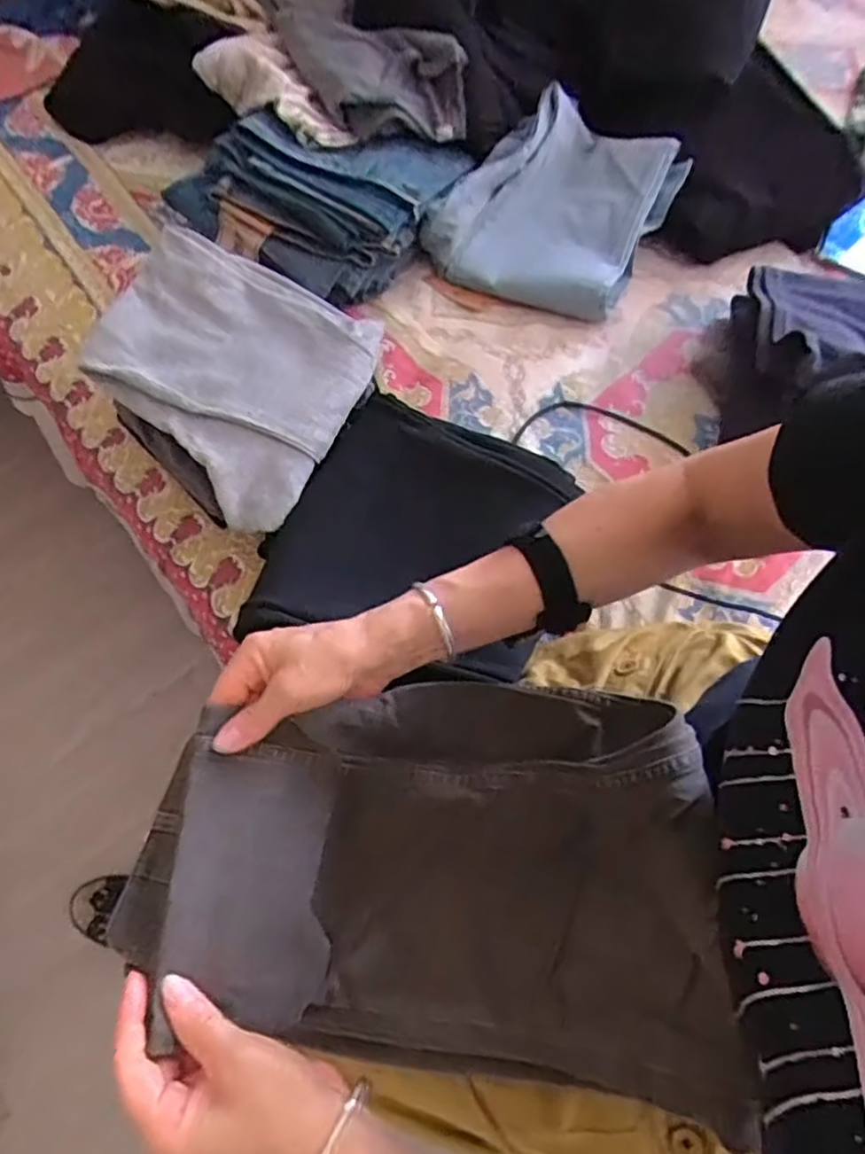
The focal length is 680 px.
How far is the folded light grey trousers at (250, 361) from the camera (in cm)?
62.9
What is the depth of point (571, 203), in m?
0.759
